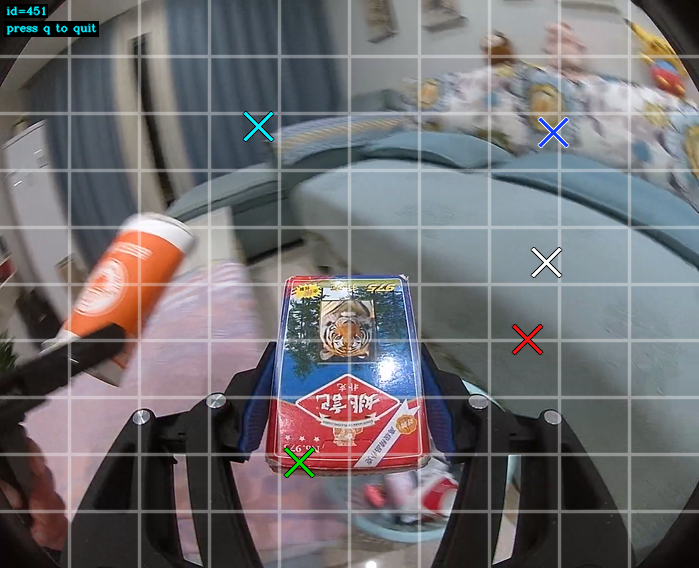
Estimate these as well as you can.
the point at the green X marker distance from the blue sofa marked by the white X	40.2 centimetres
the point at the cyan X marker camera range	194.1 centimetres
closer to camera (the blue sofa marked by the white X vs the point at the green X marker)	the point at the green X marker
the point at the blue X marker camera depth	53.8 centimetres
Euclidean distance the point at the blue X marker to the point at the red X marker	69.5 centimetres
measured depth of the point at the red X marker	29.0 centimetres
